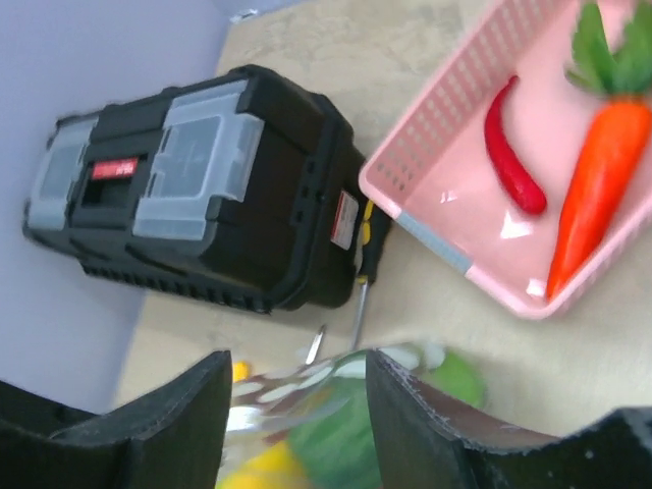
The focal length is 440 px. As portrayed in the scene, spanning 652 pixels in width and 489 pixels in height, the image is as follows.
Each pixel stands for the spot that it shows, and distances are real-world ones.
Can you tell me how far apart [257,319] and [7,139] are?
0.406 metres

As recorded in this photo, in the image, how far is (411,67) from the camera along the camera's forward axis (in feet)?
1.793

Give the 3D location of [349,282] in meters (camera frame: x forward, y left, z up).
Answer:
(0.488, -0.025, -0.042)

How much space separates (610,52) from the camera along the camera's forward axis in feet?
1.272

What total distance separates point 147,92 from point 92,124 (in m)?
0.220

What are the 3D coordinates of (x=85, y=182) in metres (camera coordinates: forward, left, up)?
(0.485, 0.273, 0.070)

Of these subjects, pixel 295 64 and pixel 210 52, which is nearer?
pixel 295 64

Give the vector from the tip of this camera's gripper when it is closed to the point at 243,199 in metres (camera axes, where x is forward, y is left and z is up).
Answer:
(0.204, 0.055, 0.074)

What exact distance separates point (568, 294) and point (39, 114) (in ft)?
2.161

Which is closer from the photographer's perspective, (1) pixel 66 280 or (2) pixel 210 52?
(1) pixel 66 280

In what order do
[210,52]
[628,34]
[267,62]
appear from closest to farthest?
[628,34], [267,62], [210,52]

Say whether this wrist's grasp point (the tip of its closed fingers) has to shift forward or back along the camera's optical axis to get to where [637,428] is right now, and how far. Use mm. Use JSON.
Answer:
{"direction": "back", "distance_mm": 111}

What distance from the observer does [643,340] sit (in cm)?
34.5

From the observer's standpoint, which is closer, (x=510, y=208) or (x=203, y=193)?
(x=203, y=193)

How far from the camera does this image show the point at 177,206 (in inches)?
14.50

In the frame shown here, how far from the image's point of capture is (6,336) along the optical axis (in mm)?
570

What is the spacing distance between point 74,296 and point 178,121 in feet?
1.268

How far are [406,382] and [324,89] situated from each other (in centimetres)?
56.8

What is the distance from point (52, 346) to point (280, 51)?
0.568 m

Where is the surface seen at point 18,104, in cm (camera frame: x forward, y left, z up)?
(56.3, 40.9, 18.7)

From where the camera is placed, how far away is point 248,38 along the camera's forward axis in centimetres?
76.6

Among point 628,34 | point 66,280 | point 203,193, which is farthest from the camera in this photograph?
point 66,280

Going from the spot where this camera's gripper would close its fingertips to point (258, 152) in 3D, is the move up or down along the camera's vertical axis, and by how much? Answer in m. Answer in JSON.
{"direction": "up", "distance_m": 0.113}

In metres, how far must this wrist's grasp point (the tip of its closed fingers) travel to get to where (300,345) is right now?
0.376

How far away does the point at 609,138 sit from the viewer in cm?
36.0

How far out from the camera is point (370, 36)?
23.62 inches

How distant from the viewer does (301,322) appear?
1.708 feet
